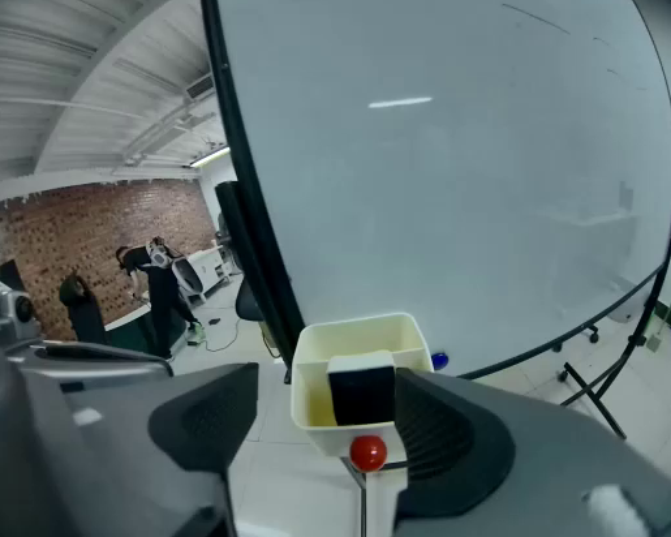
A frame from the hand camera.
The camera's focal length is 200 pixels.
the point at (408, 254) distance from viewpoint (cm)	18.2
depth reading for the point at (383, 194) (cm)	16.3
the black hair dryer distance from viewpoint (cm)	not in frame
